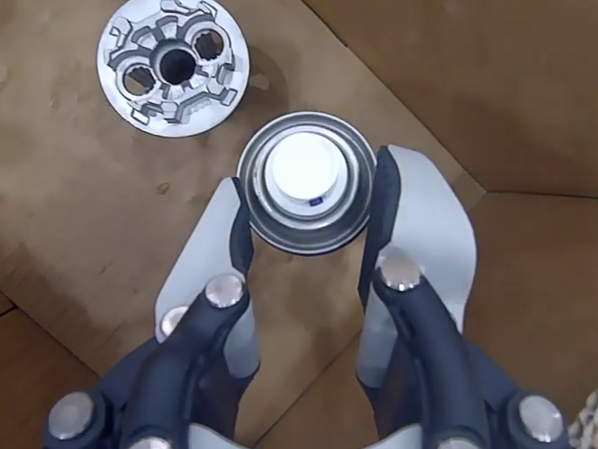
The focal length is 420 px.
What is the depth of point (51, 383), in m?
0.187
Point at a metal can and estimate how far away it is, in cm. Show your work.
Pixel: (304, 171)
Opposite edges: (295, 253), (312, 111)
Span in pixels = sqrt((312 - 295)**2 + (253 - 111)**2) = 143 px
Real span ~ 4.0 cm
Depth = focal length * real span / span in pixels = 420 * 4.0 / 143 = 11.7 cm
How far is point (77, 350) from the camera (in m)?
0.213
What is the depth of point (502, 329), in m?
0.153
